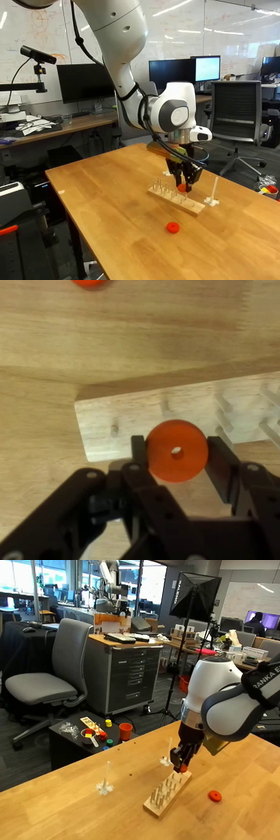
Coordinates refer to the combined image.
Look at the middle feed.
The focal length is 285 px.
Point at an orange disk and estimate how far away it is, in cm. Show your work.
Pixel: (165, 451)
Endpoints: (176, 419), (179, 482)
Apparent span = sqrt((179 - 176)^2 + (482 - 419)^2) = 63 px
Actual span ≈ 3.5 cm
Distance = focal length * actual span / apparent span = 285 * 3.5 / 63 = 15.8 cm
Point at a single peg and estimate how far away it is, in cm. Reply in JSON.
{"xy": [114, 430], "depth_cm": 22.0}
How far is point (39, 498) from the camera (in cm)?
26.2
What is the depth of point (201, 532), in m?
0.087
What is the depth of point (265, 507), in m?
0.092
